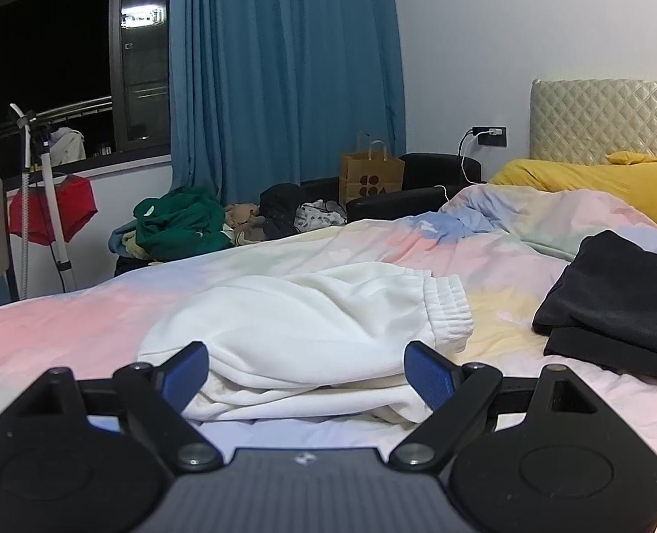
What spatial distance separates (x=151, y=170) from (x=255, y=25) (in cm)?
92.3

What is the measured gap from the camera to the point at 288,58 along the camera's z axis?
1722mm

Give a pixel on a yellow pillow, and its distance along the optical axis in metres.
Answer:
(601, 184), 0.834 metres

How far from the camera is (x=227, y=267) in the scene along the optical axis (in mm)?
743

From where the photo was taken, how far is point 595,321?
410 millimetres

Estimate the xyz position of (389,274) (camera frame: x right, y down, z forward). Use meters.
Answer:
(0.077, 0.010, 0.471)

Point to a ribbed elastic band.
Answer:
(448, 312)

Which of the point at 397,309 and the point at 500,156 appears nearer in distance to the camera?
the point at 397,309

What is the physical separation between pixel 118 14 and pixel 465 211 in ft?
6.477

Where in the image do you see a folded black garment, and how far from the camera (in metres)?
(626, 299), 0.418 metres

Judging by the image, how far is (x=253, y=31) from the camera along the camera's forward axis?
1.610 meters

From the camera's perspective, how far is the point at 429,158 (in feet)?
5.945

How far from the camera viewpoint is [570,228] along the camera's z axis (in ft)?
2.240

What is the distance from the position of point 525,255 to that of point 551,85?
840mm

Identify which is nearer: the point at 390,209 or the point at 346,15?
the point at 390,209

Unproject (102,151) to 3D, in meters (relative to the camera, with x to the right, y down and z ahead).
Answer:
(-1.246, -0.639, 1.726)

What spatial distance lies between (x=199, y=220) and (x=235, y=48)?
917 mm

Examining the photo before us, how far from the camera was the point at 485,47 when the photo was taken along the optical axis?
1.386 metres

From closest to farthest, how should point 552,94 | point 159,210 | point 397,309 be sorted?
point 397,309
point 552,94
point 159,210

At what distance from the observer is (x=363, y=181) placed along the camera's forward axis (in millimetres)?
1848

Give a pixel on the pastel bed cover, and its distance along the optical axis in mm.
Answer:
(50, 319), 556 mm
